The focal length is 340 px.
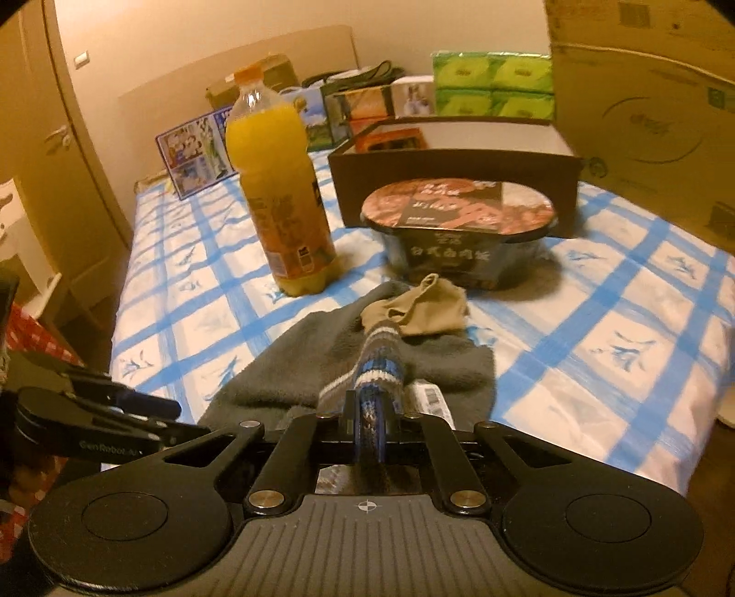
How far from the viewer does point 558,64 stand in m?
0.409

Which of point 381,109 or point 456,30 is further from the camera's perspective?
point 456,30

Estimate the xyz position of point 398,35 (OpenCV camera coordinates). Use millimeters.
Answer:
(155, -1383, 1260)

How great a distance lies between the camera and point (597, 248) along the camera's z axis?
0.369m

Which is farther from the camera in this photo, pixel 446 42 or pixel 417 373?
pixel 446 42

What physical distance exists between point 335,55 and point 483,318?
1944mm

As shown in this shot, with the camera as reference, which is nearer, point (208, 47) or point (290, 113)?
point (290, 113)

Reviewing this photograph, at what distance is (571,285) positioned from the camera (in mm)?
335

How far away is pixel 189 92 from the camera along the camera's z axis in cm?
127.4

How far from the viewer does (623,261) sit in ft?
1.123

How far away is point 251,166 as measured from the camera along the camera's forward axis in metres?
0.317

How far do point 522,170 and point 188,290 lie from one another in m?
0.493

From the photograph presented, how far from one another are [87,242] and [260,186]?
1769mm

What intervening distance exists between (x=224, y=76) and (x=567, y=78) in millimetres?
1621

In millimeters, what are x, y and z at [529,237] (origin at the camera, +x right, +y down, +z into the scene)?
(149, -73, 285)

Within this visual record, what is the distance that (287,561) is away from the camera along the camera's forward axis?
41 mm

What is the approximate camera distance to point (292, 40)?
4.531 ft

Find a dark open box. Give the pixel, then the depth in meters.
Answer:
(455, 162), 0.386 meters
